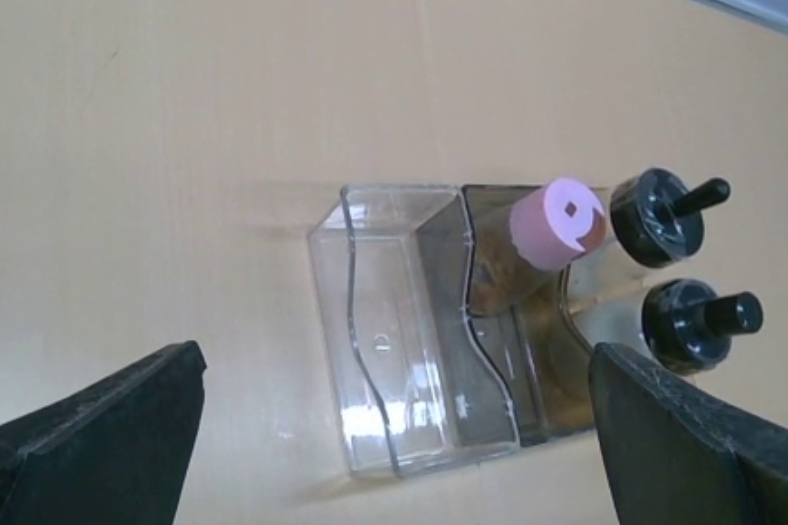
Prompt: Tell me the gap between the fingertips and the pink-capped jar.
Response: Looks like 27.3 centimeters.

